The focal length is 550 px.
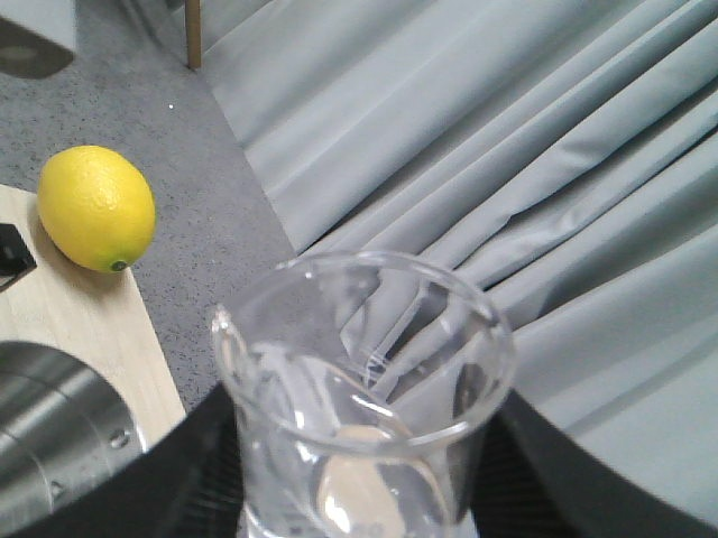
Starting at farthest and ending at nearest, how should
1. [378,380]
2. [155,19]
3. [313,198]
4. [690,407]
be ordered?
[155,19] → [313,198] → [690,407] → [378,380]

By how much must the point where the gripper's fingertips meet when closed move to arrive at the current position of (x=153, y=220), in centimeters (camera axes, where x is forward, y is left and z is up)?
(23.3, 13.4, 5.5)

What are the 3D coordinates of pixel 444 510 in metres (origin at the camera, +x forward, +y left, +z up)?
(0.097, -0.014, -0.044)

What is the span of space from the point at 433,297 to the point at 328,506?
0.135 ft

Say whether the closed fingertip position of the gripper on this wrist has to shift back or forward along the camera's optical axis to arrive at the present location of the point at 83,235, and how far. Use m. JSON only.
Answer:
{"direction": "forward", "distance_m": 0.198}

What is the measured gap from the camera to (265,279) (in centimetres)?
9.9

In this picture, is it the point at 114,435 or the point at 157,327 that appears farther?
the point at 157,327

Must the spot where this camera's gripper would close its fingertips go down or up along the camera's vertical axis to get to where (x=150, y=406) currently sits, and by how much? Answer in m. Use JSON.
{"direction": "down", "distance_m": 0.058}

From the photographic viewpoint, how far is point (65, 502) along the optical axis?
0.12m

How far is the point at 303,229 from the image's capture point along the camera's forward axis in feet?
2.43

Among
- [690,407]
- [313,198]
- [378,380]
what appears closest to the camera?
[378,380]

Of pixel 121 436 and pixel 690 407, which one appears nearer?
pixel 121 436

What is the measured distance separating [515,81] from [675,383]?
38.5cm

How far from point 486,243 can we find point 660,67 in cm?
24.7

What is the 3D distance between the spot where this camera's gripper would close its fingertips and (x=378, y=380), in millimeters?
7

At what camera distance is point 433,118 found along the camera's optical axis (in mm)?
685

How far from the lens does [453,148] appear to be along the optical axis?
671 millimetres

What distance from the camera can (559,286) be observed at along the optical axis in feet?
1.90

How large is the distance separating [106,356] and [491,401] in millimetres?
293

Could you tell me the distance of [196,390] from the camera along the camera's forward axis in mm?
407

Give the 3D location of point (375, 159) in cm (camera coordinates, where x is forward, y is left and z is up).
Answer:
(70.5, -1.6, 12.6)

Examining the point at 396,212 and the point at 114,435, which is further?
the point at 396,212

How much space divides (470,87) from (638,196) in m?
0.24

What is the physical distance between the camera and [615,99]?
22.78 inches

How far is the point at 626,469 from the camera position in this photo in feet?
1.82

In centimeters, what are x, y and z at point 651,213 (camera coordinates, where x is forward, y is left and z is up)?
(54.6, -28.4, 4.3)

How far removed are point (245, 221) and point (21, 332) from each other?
15.15 inches
